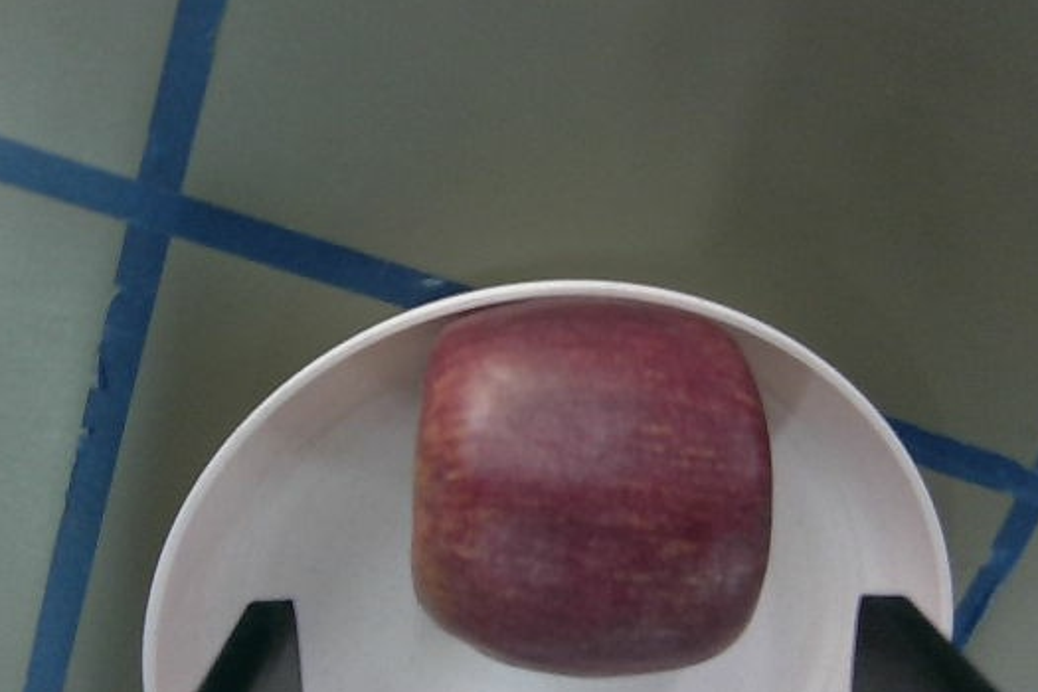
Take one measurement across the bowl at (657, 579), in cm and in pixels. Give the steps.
True span ~ 18.7 cm
Edge pixels: (155, 579), (948, 579)
Apparent span = 948 - 155 = 793 px
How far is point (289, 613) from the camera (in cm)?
14.1
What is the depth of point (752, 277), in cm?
22.7
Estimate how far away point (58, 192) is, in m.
0.209
